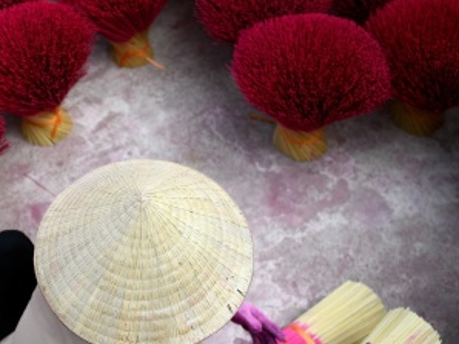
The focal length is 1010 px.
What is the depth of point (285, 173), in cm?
277.4
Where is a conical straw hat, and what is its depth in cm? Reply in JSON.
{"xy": [144, 256], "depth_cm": 176.6}
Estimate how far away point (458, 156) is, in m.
2.77
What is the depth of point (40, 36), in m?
2.65
